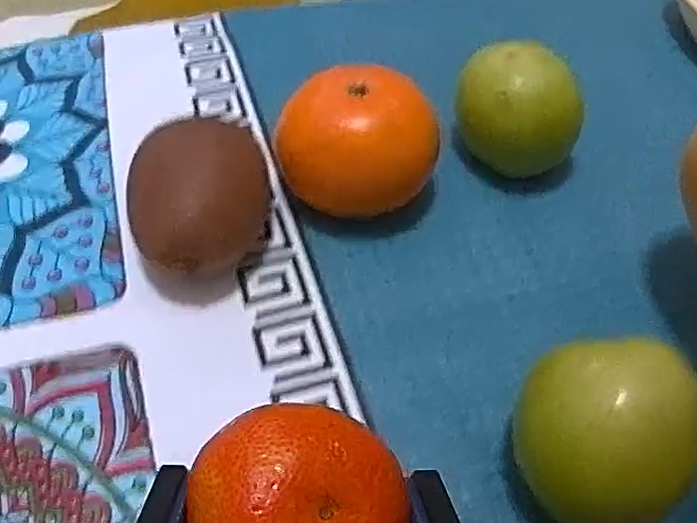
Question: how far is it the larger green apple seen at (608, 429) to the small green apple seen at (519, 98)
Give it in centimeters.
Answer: approximately 13.0 cm

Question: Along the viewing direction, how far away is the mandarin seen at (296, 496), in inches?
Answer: approximately 3.8 in

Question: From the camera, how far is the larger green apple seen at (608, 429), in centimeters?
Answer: approximately 14.2 cm

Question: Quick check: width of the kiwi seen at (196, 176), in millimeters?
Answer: approximately 46 mm

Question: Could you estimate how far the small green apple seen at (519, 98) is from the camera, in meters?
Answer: approximately 0.218 m

